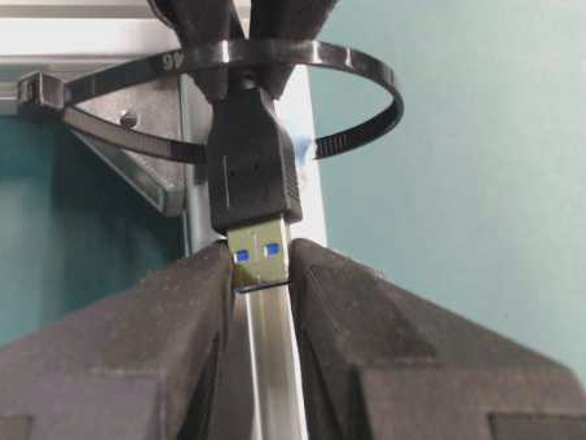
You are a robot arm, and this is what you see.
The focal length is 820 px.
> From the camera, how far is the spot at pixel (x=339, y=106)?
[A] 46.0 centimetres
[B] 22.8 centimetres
B
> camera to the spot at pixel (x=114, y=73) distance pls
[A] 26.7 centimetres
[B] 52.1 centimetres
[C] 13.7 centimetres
C
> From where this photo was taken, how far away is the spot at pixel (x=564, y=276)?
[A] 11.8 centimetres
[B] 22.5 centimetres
B
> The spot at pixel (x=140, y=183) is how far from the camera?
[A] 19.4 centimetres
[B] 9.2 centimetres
A
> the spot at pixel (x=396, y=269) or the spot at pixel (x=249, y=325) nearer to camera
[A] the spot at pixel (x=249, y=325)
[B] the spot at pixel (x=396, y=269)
A
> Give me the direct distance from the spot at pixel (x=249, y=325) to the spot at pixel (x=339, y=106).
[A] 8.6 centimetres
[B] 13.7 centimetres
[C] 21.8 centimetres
A
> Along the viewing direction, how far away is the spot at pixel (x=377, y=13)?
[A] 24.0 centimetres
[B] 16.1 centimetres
A
